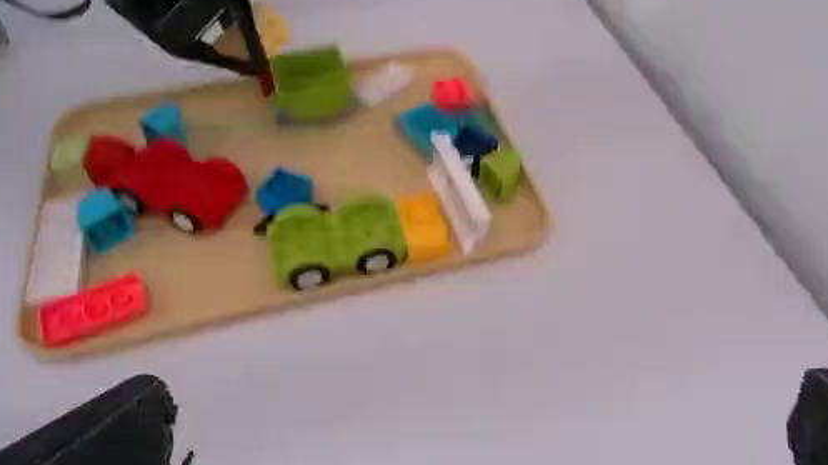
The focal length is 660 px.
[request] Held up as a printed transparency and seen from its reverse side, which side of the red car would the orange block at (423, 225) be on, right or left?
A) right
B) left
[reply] B)
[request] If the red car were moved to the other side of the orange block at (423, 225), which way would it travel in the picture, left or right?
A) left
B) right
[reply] B)
